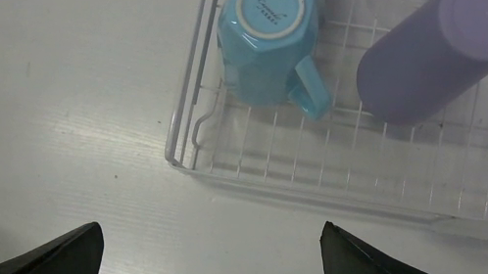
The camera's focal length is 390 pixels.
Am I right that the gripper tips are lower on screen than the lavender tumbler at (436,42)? yes
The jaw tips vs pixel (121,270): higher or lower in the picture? higher
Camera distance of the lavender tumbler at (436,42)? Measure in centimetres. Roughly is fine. 25
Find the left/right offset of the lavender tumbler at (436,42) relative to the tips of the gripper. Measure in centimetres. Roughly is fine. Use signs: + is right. +14
